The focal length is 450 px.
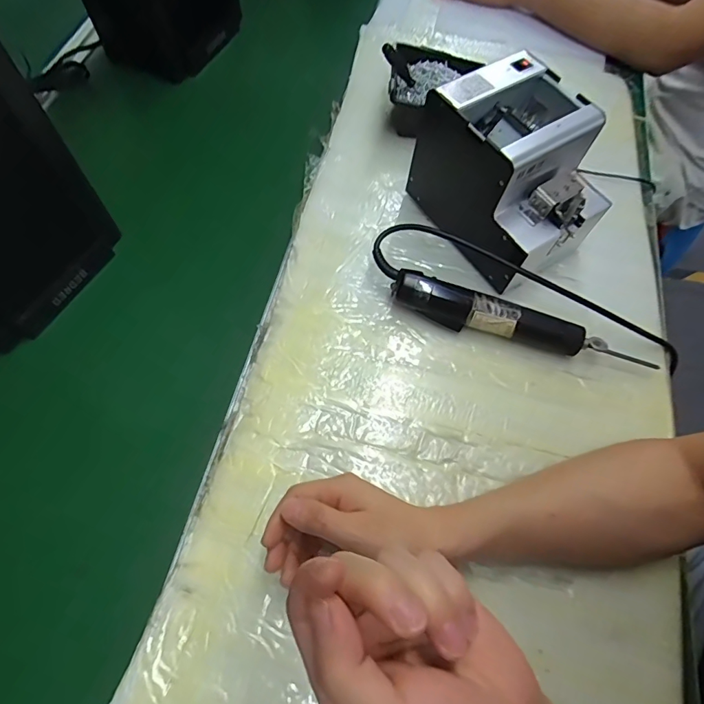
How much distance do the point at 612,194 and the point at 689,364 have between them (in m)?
1.093

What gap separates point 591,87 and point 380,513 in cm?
73.8

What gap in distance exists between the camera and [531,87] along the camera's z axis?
46.6 cm

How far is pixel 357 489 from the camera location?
34.0 cm

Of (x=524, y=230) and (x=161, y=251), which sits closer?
(x=524, y=230)

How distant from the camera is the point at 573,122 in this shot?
1.382ft

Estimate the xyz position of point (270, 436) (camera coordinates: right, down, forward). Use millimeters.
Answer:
(-78, 80, 424)

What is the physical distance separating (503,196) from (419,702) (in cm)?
40.8

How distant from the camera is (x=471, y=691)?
0.597ft

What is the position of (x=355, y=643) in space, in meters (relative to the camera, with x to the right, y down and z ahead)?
(0.001, 0.115, 0.175)

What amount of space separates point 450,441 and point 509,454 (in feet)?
0.189

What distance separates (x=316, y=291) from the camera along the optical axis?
493mm

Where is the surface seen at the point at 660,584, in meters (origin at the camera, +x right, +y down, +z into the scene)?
(0.261, 0.196, 0.377)

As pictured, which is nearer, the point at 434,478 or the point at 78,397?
the point at 434,478

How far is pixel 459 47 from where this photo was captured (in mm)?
732

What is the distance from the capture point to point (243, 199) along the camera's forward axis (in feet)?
2.898

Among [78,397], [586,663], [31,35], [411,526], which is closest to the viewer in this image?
[411,526]

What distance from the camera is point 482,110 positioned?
18.10 inches

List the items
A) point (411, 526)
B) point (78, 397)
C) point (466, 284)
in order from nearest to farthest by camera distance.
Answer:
1. point (411, 526)
2. point (466, 284)
3. point (78, 397)

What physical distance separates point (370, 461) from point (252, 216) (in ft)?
2.081

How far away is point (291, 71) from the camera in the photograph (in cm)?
76.4

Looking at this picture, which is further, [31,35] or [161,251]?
[31,35]

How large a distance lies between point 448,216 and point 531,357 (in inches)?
7.30
